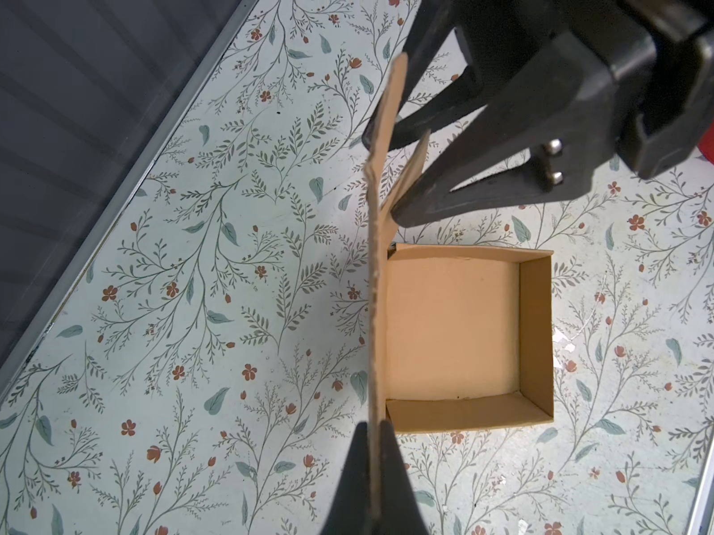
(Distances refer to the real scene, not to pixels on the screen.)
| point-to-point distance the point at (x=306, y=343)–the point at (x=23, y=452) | 0.327 meters. |
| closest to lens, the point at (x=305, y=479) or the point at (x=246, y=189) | The point at (x=305, y=479). |
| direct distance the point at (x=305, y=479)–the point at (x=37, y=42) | 0.473 meters. |
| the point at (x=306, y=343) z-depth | 0.344 meters. |
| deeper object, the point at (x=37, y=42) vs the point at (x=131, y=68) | The point at (x=131, y=68). |
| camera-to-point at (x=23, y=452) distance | 0.346 meters. |
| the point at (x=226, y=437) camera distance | 0.333 meters. |
